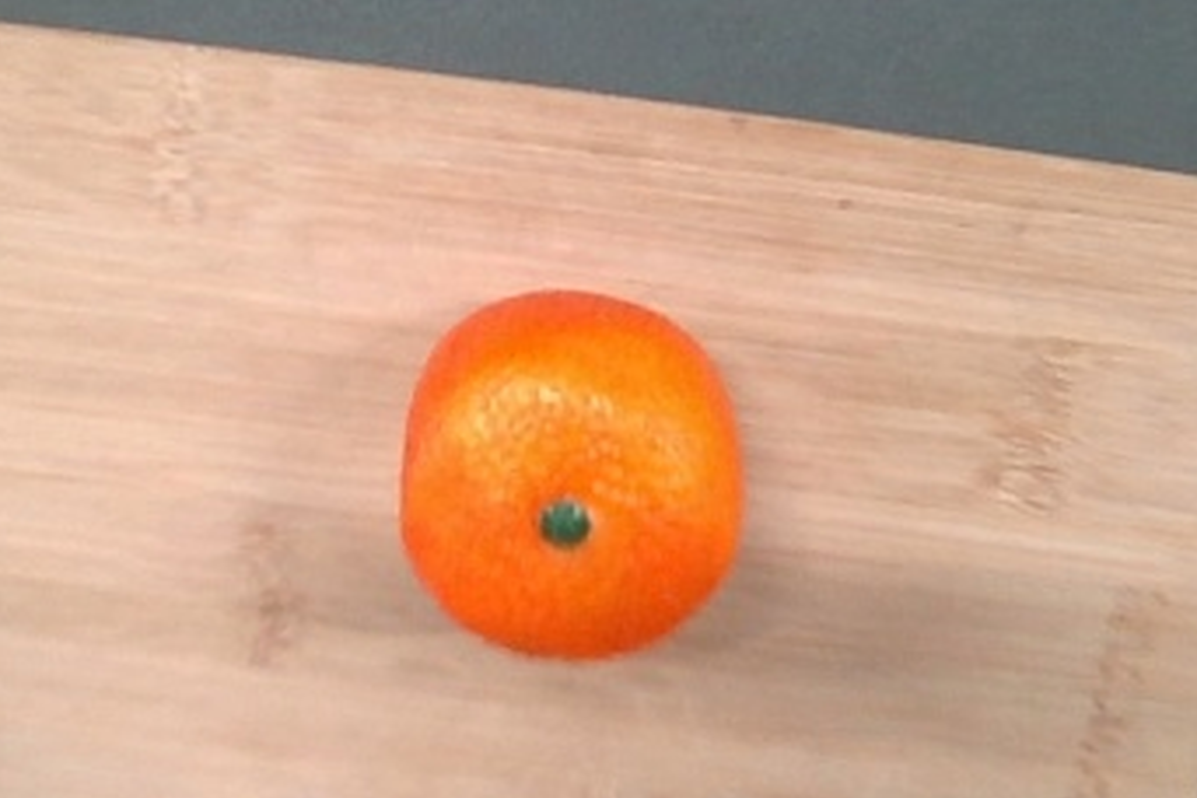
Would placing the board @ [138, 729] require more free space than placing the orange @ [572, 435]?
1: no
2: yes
2

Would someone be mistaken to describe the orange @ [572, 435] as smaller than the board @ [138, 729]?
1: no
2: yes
1

